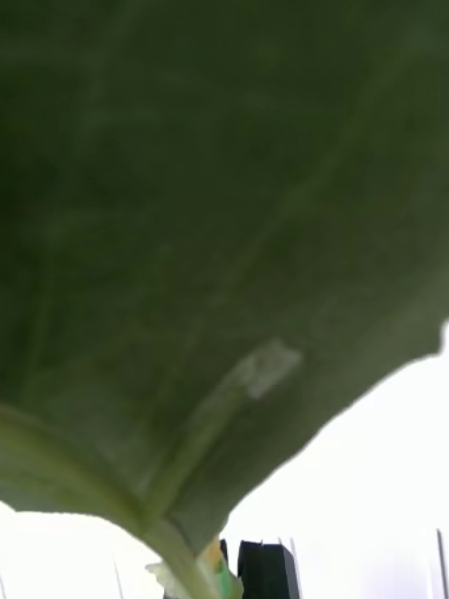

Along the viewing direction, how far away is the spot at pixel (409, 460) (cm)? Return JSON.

{"answer_cm": 16.3}

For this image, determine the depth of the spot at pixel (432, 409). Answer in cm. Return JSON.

{"answer_cm": 16.0}

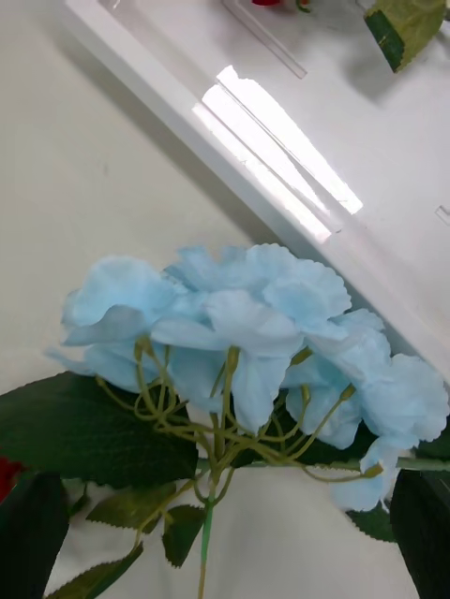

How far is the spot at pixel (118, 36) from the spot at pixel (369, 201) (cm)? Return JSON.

{"answer_cm": 14.9}

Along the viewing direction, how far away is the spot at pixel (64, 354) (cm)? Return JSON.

{"answer_cm": 21.7}

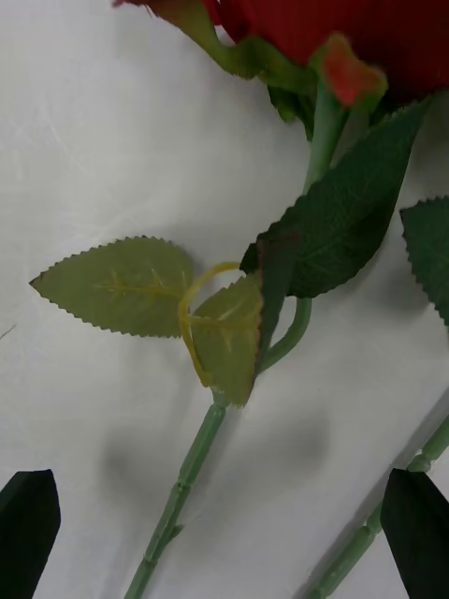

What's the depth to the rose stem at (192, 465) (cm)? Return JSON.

{"answer_cm": 13.0}

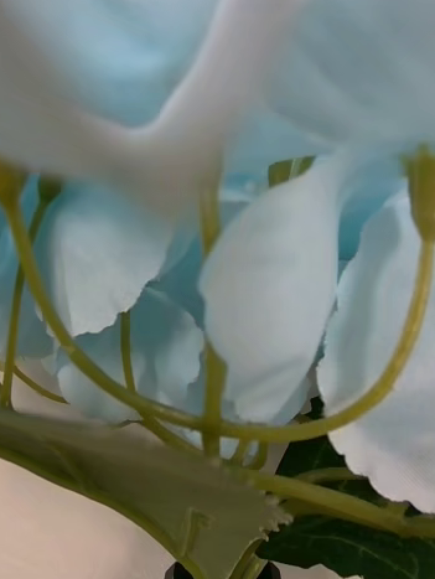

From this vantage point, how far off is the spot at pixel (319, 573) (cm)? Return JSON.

{"answer_cm": 10.6}

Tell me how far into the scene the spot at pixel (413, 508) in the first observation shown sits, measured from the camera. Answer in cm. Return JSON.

{"answer_cm": 16.4}

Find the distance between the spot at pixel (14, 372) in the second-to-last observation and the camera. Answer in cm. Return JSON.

{"answer_cm": 12.8}

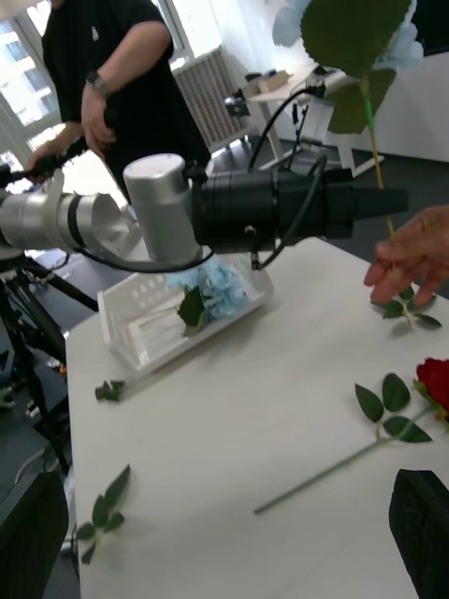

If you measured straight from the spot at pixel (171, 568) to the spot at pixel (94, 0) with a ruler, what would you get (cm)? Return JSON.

{"answer_cm": 146.6}

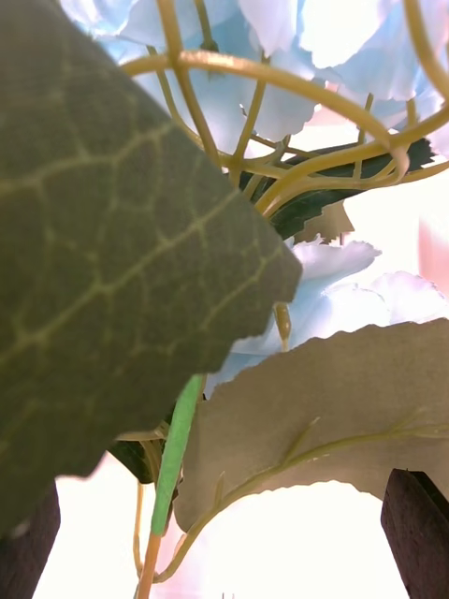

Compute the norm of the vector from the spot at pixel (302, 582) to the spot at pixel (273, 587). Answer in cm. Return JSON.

{"answer_cm": 1.2}

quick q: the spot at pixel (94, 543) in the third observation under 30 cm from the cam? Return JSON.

{"answer": true}

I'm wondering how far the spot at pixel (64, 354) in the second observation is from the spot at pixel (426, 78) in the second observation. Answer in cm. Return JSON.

{"answer_cm": 25.3}

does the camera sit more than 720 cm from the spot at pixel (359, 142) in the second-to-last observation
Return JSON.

{"answer": false}

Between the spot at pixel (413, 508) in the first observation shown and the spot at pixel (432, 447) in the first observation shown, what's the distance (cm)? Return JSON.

{"answer_cm": 2.2}

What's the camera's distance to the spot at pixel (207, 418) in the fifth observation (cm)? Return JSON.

{"answer_cm": 65.4}

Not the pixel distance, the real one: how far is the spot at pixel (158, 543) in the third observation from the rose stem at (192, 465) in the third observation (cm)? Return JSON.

{"answer_cm": 3.5}

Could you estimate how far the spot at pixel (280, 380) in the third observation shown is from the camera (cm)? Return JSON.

{"answer_cm": 12.7}

